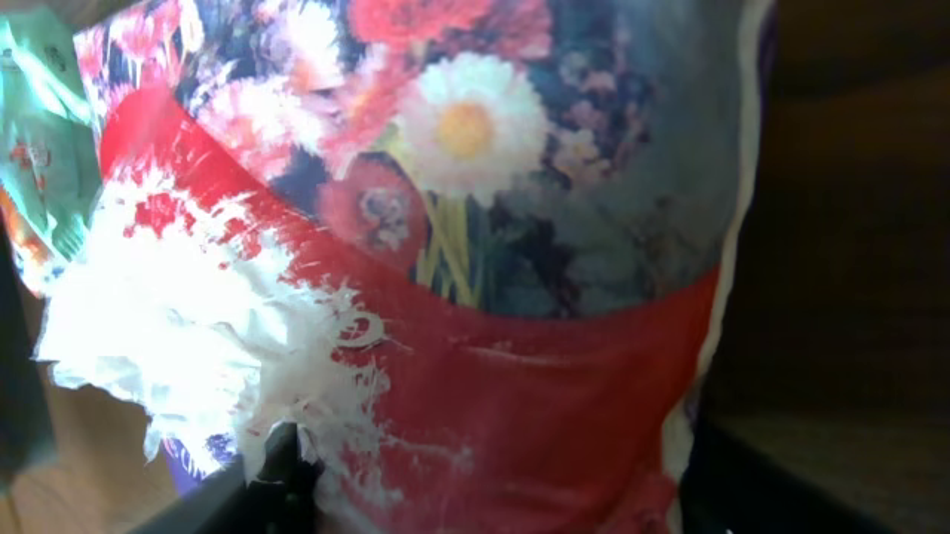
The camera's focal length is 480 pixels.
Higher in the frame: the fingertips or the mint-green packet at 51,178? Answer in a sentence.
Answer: The mint-green packet at 51,178 is higher in the frame.
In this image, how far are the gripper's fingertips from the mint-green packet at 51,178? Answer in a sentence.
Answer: Distance from the claw tips to the mint-green packet at 51,178 is estimated at 187 mm.
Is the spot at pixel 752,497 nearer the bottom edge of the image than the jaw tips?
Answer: Yes.
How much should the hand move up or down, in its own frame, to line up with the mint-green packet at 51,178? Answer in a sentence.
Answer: For the arm to point straight at the mint-green packet at 51,178, its up/down shift in the end effector's frame is 27 mm up.
